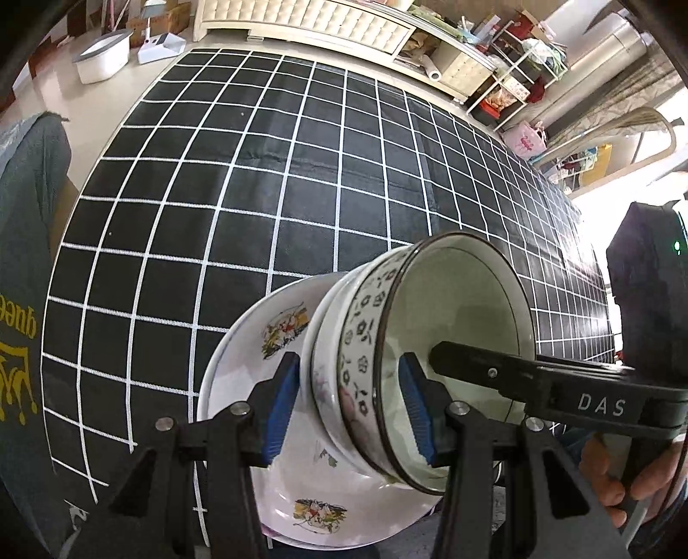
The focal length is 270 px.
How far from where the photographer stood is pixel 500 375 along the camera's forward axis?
99 mm

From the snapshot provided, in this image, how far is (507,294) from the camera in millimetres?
125

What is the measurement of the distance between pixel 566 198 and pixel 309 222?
794 mm

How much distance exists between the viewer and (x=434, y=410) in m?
0.076

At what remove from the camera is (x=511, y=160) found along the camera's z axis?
43.1 centimetres

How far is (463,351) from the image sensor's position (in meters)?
0.115

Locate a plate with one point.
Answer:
(267,344)

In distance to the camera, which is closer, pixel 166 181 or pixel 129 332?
pixel 129 332

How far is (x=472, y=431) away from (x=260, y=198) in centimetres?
21.2

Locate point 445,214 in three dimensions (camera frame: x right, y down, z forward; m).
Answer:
(0.112, -0.086, 0.282)

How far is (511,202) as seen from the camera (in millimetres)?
365

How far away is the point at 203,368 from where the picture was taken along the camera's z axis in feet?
0.504

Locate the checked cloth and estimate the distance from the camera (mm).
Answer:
(258, 194), 202 mm

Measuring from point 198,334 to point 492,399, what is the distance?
0.189 metres

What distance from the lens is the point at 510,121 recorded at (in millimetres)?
1362

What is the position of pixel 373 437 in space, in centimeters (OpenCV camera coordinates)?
(0.8, 4.8, 7.5)

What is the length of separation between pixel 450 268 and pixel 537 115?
2098 mm

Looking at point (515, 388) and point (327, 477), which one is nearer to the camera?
point (515, 388)

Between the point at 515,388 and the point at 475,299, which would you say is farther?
the point at 475,299
